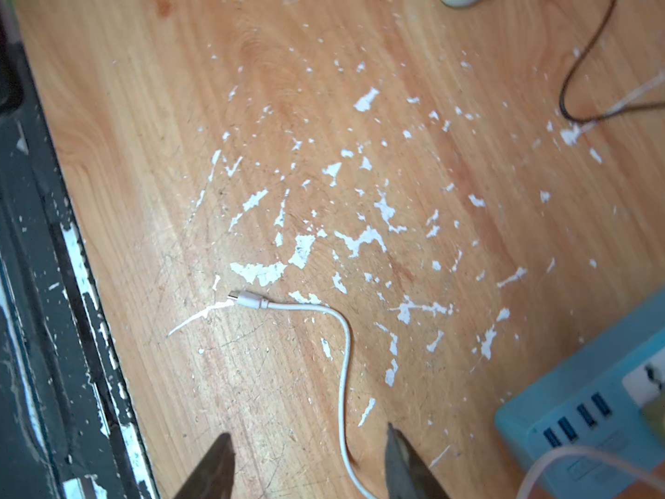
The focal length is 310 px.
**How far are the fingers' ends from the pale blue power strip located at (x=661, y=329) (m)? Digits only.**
0.20

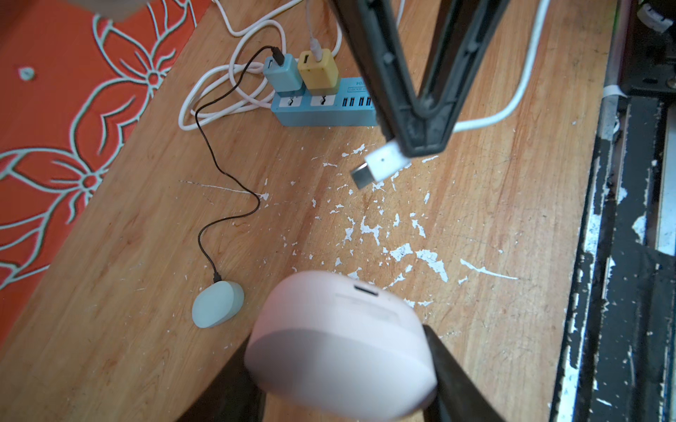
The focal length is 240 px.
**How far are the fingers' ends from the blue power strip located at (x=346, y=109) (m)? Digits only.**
0.26

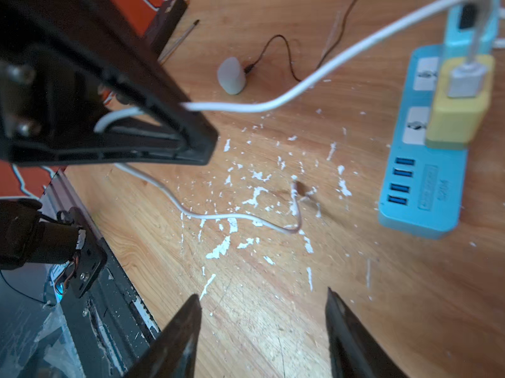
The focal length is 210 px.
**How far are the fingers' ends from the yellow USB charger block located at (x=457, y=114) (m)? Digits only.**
0.15

